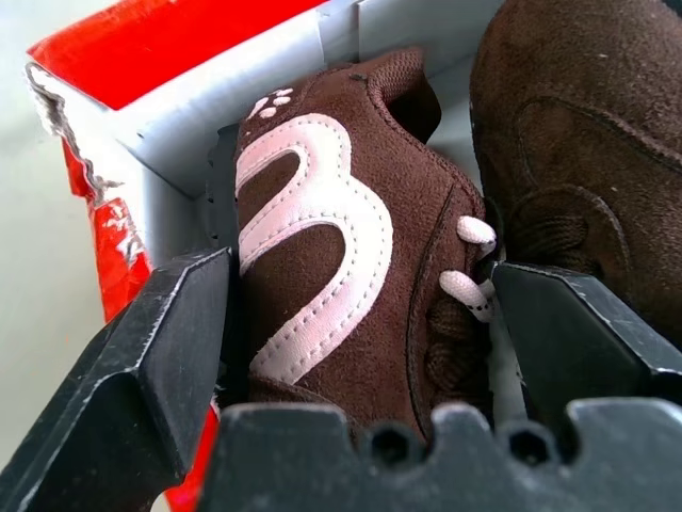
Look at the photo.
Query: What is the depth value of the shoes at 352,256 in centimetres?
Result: about 9.2 centimetres
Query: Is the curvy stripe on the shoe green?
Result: No, the curvy stripe on the shoe is pale pink.
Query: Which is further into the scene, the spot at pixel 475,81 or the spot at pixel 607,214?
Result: the spot at pixel 475,81
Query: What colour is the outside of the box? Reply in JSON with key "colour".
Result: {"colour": "red"}
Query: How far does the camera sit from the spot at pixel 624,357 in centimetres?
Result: about 6.2 centimetres
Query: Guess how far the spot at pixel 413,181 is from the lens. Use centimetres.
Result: about 9.7 centimetres
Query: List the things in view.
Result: Two shoes, a box, black gripper jaws
